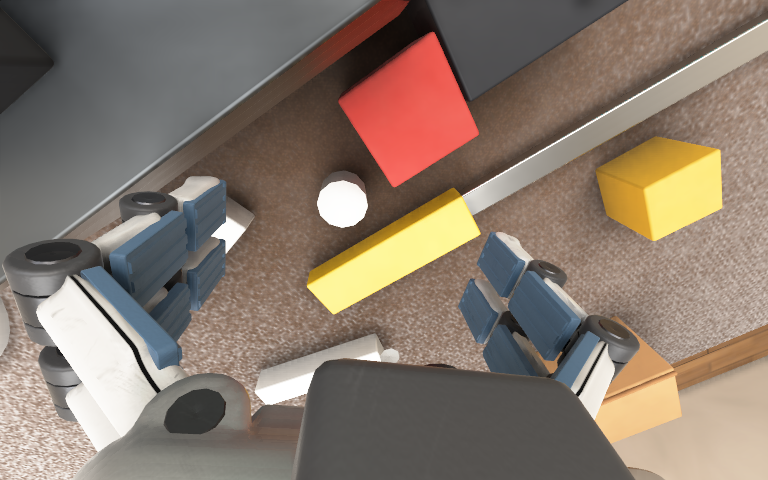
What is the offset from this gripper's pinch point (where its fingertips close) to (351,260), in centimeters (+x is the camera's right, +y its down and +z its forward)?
(-1.3, 1.0, 9.0)

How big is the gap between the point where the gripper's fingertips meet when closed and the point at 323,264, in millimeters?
118

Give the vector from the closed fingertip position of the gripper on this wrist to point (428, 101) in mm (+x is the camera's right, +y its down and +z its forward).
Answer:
(37, -82, 20)

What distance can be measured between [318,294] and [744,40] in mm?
345

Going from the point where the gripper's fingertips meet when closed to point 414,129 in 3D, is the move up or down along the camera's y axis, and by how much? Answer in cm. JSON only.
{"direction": "up", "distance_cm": 6.9}

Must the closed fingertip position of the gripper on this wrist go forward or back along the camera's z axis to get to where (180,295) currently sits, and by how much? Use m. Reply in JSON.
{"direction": "back", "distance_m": 0.044}

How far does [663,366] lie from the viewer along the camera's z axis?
0.914 ft

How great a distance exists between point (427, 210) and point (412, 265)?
46 mm

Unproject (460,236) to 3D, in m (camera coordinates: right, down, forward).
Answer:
(0.059, -0.003, 0.238)

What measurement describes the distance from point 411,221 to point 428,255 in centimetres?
3.1

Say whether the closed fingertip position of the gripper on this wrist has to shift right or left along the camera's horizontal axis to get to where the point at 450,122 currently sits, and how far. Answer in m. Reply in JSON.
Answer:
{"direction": "right", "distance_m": 0.050}

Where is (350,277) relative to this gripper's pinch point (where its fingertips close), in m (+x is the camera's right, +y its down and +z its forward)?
(-0.015, 0.024, 0.097)

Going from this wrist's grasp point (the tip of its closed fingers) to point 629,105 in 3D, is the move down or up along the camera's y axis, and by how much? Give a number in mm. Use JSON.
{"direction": "up", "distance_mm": 101}

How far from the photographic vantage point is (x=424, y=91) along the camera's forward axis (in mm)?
167

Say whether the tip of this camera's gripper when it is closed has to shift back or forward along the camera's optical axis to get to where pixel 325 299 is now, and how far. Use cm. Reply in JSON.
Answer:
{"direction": "forward", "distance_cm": 10.5}

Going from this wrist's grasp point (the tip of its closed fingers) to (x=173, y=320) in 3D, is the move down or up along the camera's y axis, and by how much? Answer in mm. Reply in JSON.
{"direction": "down", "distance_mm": 21}

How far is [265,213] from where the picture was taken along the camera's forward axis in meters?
0.244

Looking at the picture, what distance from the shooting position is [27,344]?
0.927 feet

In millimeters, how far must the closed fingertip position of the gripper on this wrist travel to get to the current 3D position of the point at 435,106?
92

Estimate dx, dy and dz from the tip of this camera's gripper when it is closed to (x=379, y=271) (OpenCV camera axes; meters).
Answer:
(0.009, 0.019, 0.097)
